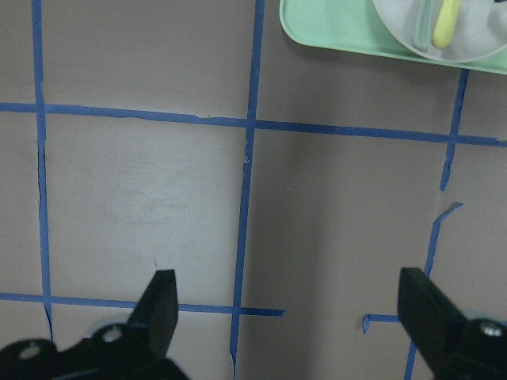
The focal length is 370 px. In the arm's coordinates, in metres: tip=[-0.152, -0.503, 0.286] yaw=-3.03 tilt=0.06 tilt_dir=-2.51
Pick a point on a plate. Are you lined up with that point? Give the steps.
Plate: pixel (479, 37)
Going straight down, the gripper lands at: (263, 179)
Gap right in the picture: about 0.241 m
Gap up in the picture: about 0.153 m
Picture right, in the arm's axes = (cos(yaw), sin(yaw)) = (cos(-3.03), sin(-3.03)) = (-0.994, -0.111)
Picture up, in the arm's axes = (-sin(yaw), cos(yaw)) = (0.111, -0.994)
Move = gap right * picture right + gap up * picture up = 0.241 * (-0.994, -0.111) + 0.153 * (0.111, -0.994) = (-0.223, -0.179) m
Goal = tip + move = (-0.152, -0.503) + (-0.223, -0.179) = (-0.375, -0.682) m
Length of the move = sqrt((-0.223)^2 + (-0.179)^2) = 0.286 m
Lined up (within 0.02 m)? 0.286 >= 0.02, so no
